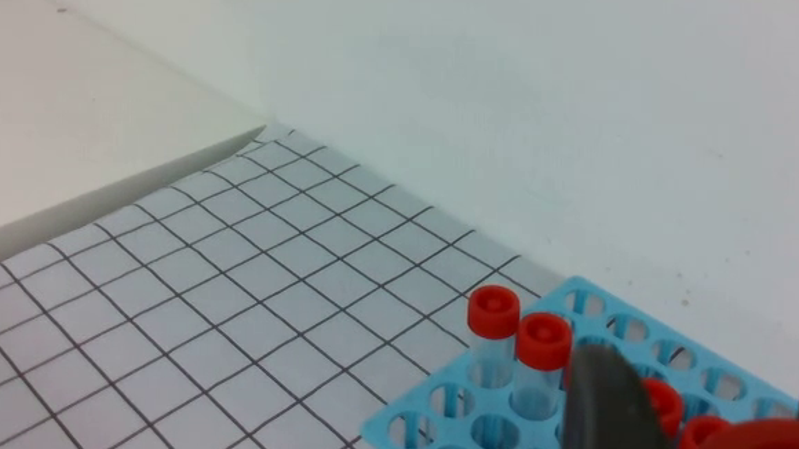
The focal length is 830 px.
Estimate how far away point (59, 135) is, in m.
0.773
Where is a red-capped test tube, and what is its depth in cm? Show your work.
Position in the image: (492, 311)
Edges: (486, 387), (496, 286)
Size in the image = √((496 - 486)² + (387 - 286)²) = 101 px
Actual size ≈ 5.4 cm
Depth = focal length · actual size / size in the image = 830 · 5.4 / 101 = 44.4 cm
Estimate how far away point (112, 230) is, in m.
0.654
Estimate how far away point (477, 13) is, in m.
0.563
